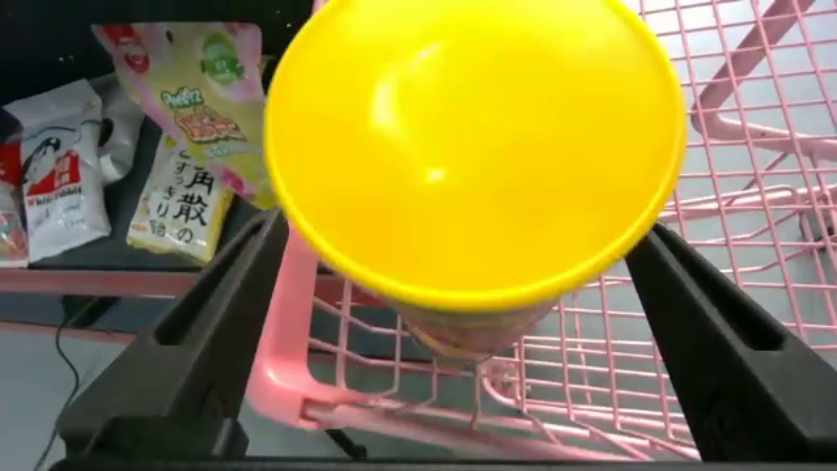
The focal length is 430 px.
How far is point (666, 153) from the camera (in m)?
0.063
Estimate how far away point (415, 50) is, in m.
0.078
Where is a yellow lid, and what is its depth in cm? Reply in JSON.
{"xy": [472, 144], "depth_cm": 7.3}
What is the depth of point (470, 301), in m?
0.062
